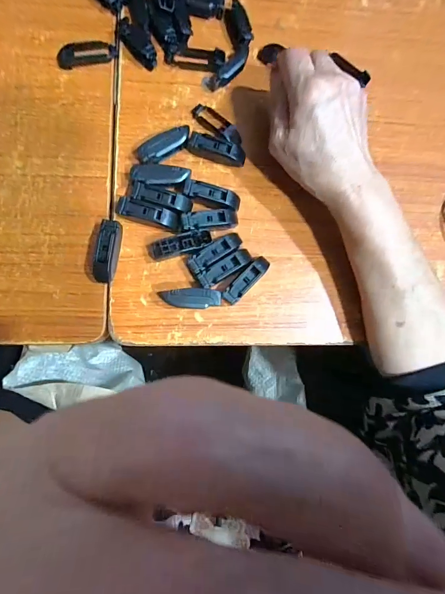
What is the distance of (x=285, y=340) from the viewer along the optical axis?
1.018ft

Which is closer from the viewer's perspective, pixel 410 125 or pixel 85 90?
pixel 85 90

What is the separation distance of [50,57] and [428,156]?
0.403 metres

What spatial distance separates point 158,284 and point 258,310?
0.319 ft

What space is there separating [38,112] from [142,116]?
99 millimetres

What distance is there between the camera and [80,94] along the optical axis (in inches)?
12.46

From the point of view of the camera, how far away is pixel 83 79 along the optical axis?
0.317m

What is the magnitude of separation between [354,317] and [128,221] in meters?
0.239

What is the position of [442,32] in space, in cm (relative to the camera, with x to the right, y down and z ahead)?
(25.3, -30.4, 37.1)

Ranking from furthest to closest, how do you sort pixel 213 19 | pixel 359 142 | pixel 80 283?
1. pixel 213 19
2. pixel 80 283
3. pixel 359 142

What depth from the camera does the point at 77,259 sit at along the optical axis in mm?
299

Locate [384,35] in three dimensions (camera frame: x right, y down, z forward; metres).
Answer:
(0.180, -0.290, 0.359)

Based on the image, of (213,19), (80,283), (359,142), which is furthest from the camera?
(213,19)

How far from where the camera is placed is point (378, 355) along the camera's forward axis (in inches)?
11.57

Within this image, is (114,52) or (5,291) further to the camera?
(114,52)

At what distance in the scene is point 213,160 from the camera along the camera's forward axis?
1.061ft

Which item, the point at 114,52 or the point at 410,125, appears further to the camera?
the point at 410,125

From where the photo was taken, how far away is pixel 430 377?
0.271m

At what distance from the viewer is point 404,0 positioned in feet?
1.209

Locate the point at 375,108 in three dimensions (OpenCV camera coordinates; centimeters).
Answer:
(16.5, -20.3, 34.9)

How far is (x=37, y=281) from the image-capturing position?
293 millimetres

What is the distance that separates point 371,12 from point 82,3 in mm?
310

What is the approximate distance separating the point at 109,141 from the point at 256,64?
175 mm
